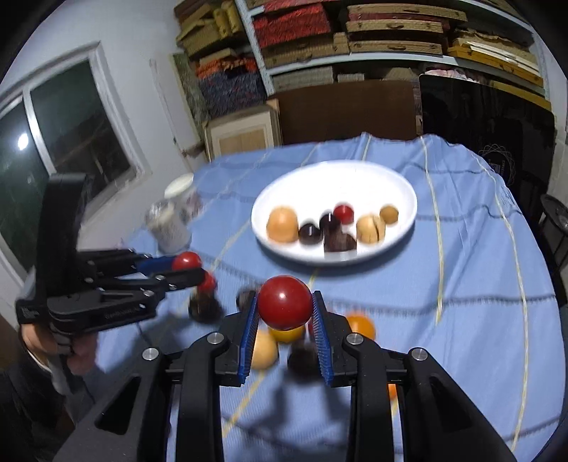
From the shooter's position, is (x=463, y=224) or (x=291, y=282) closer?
(x=291, y=282)

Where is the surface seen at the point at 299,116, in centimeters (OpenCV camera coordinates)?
(8.5, -78.2, 120.2)

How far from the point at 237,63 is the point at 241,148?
80.1 centimetres

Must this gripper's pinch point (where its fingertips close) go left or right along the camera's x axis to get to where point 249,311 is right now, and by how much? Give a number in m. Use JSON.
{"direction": "left", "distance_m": 0.018}

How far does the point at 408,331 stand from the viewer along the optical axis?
0.182 m

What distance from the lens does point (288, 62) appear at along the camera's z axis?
0.985 m

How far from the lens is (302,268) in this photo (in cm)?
28.3

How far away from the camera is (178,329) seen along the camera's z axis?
10.04 inches

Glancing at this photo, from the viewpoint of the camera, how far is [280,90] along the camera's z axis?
117.6cm

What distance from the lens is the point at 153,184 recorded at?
1291 mm

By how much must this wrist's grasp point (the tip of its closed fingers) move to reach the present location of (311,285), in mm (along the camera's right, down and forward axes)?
(31, 16, 132)

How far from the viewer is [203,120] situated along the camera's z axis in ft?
4.887

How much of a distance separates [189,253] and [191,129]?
1.656 m

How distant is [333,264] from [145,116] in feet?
5.144

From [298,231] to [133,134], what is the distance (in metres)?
1.447

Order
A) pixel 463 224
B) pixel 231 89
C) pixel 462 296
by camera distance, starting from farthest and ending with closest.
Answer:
pixel 231 89 > pixel 463 224 > pixel 462 296

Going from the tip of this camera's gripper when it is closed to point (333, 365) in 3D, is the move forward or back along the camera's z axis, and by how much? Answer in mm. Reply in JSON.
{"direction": "back", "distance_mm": 66}

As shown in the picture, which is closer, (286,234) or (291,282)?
(291,282)

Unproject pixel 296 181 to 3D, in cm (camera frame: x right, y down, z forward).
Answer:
(2.2, -11.7, 41.3)

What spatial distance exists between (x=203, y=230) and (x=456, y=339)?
0.441 meters

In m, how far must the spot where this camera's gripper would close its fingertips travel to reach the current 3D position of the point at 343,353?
0.063

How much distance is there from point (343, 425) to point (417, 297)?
15.5 cm

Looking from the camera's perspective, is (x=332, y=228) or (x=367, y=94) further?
(x=367, y=94)

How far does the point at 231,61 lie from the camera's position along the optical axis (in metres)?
1.264

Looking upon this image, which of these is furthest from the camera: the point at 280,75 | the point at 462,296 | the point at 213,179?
the point at 280,75

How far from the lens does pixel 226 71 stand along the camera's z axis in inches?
48.25

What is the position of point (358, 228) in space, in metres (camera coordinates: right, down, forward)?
(0.094, -0.018, 0.270)
